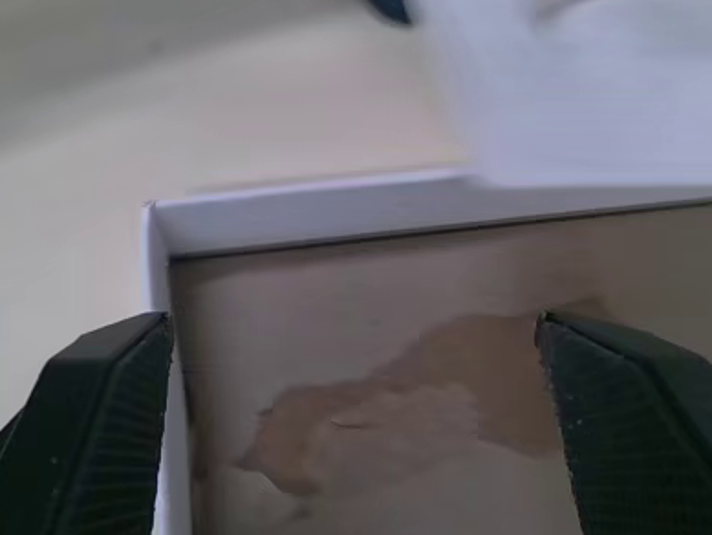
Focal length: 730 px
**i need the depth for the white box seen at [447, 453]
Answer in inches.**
roughly 5.7 in

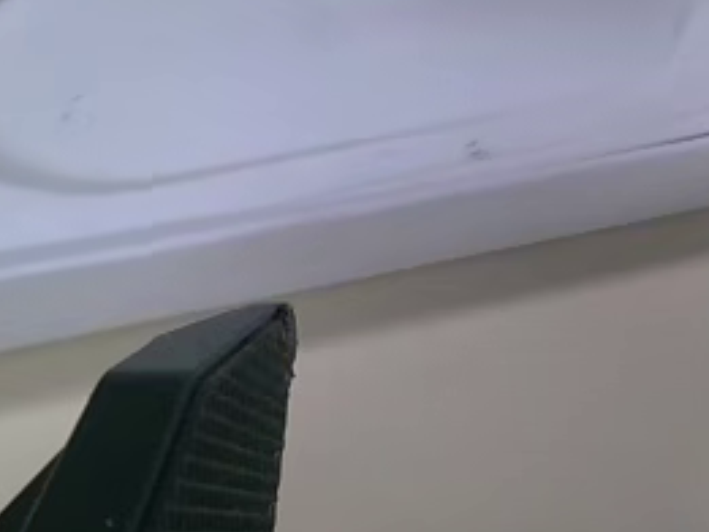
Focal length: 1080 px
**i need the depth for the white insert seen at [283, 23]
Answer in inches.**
roughly 7.2 in

